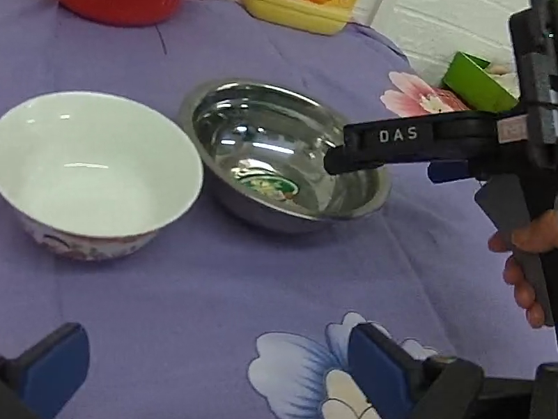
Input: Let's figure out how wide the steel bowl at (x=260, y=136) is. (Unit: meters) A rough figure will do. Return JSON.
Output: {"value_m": 0.14}
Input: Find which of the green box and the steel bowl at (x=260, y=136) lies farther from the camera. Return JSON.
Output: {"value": "green box"}
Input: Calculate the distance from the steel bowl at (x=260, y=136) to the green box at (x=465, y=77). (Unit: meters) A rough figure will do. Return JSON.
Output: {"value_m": 0.67}
